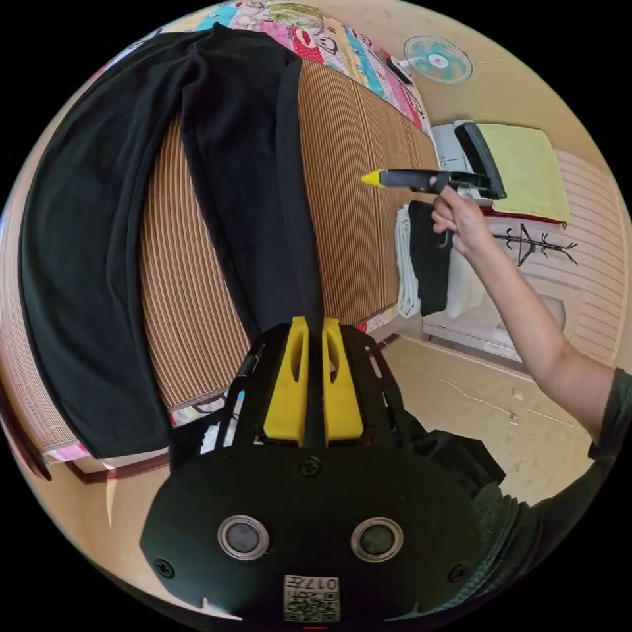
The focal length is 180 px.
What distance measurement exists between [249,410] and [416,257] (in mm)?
529

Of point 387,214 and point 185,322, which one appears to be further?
point 387,214

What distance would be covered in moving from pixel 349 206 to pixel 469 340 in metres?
2.33

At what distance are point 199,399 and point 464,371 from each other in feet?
5.29

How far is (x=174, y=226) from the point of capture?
0.17 m

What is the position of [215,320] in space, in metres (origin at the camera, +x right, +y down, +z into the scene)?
(-0.143, -0.002, 0.233)

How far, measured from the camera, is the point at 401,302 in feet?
1.74

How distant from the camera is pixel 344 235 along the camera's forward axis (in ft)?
1.15

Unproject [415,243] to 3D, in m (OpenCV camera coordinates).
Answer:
(0.261, -0.214, 0.433)

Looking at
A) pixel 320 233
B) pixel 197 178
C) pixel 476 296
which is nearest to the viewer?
pixel 197 178

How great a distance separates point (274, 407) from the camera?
6.8cm

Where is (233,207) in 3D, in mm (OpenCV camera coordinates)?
(-118, -158, 210)

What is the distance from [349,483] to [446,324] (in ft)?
8.39

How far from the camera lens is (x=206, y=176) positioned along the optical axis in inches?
6.97

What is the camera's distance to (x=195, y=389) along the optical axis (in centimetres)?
23.1

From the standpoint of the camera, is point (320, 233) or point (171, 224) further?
point (320, 233)

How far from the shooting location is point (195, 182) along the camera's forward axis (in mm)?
170

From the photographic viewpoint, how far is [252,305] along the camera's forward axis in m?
0.25

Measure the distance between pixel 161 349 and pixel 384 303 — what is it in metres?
0.50

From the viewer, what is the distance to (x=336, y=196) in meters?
0.32

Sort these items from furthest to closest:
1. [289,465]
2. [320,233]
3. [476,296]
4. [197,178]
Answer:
[476,296] > [320,233] > [197,178] > [289,465]

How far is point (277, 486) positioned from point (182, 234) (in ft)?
0.89
